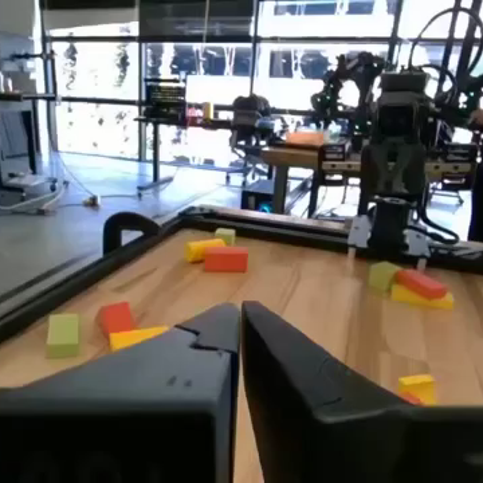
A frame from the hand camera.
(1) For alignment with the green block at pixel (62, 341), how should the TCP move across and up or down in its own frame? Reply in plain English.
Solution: Move 5.6in to the left and 6.9in down.
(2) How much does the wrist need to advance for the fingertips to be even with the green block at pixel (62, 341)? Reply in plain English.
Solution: Around 10.5in to go.
